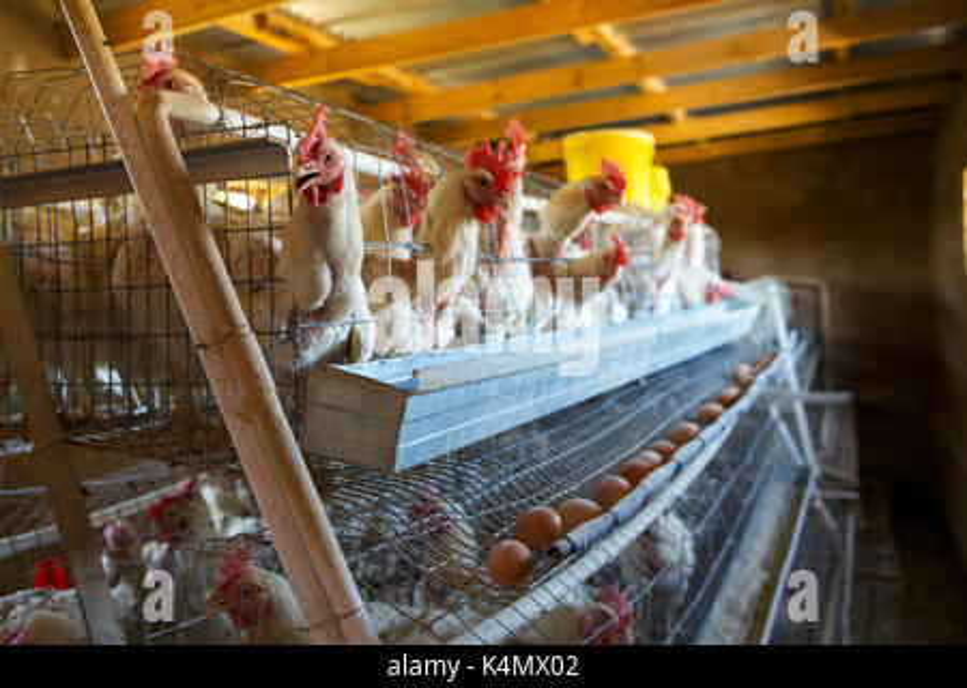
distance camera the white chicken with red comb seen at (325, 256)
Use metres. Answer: 1.317 metres.
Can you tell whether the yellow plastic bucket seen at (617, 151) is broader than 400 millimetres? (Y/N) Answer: N.
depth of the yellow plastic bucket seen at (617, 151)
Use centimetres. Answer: 298.7 centimetres.
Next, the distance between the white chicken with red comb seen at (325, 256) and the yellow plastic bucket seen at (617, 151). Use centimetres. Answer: 183.1 centimetres.
